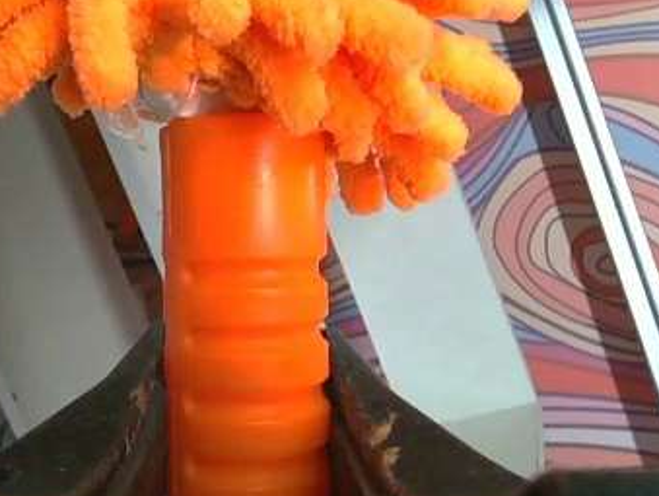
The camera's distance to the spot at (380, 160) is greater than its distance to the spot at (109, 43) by 40mm.
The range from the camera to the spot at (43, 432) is 86mm.
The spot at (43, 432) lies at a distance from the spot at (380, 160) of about 64mm.
